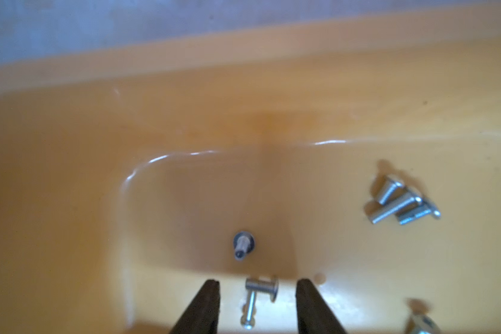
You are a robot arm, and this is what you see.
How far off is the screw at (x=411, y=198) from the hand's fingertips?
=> The screw at (x=411, y=198) sits 8.3 cm from the gripper's fingertips.
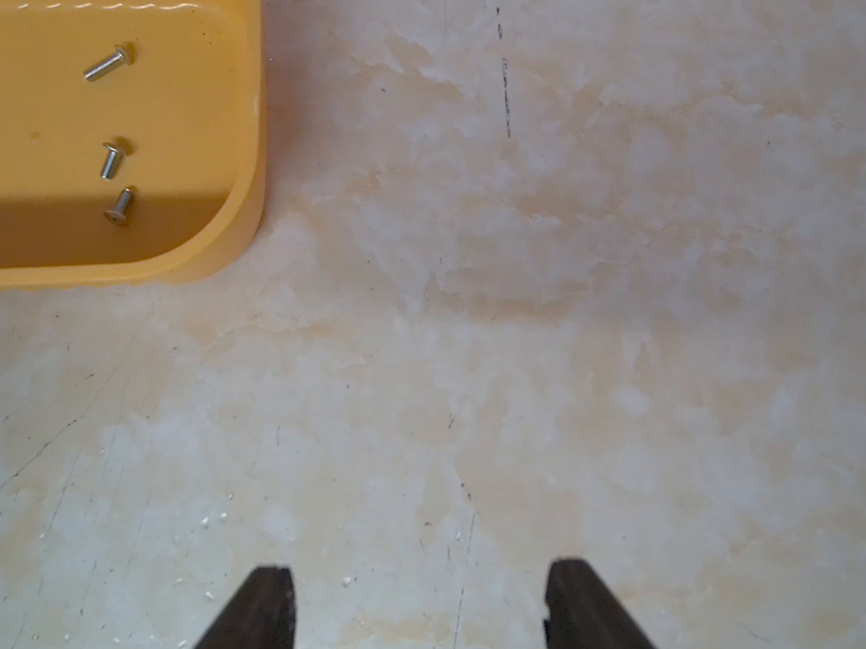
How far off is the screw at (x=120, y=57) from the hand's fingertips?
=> The screw at (x=120, y=57) sits 28.7 cm from the gripper's fingertips.
